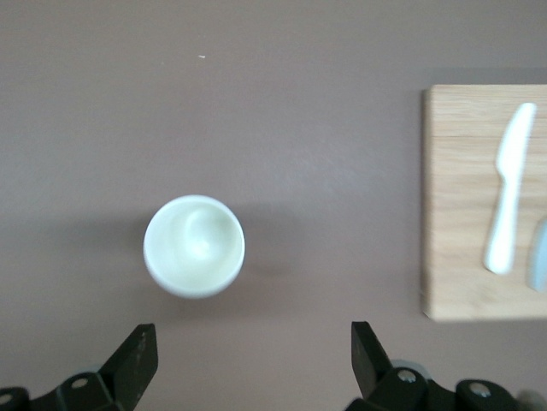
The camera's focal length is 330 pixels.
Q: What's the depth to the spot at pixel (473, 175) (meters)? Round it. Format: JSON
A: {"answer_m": 0.33}
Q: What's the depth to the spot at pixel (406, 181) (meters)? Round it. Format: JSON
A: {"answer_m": 0.34}
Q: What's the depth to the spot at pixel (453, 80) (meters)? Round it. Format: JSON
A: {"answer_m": 0.33}
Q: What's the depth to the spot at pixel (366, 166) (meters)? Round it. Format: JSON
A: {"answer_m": 0.33}
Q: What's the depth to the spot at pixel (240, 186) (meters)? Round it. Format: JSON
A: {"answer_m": 0.33}
